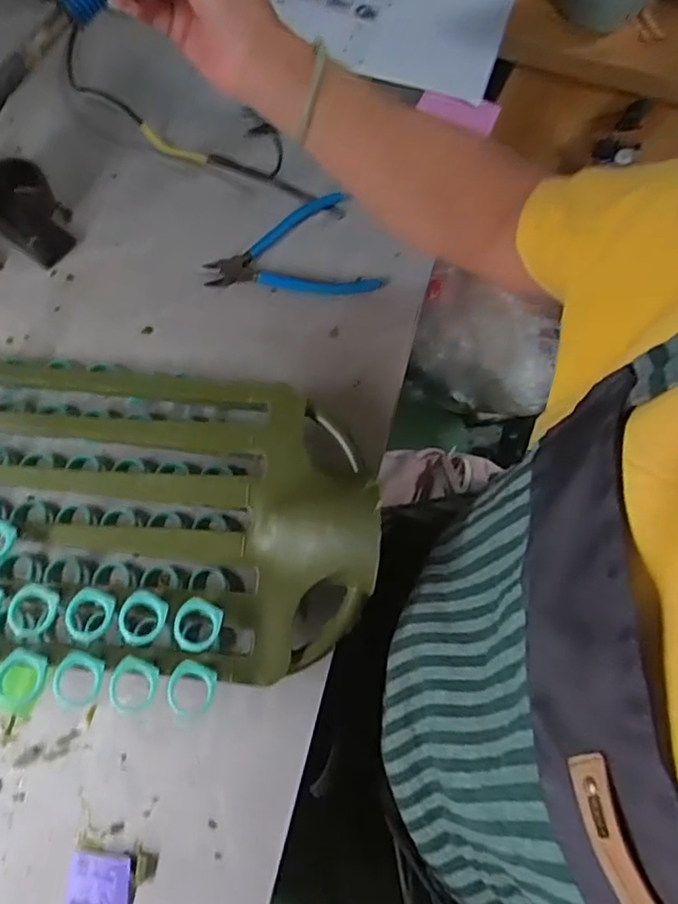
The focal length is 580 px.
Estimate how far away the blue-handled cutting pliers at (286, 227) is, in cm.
51.1
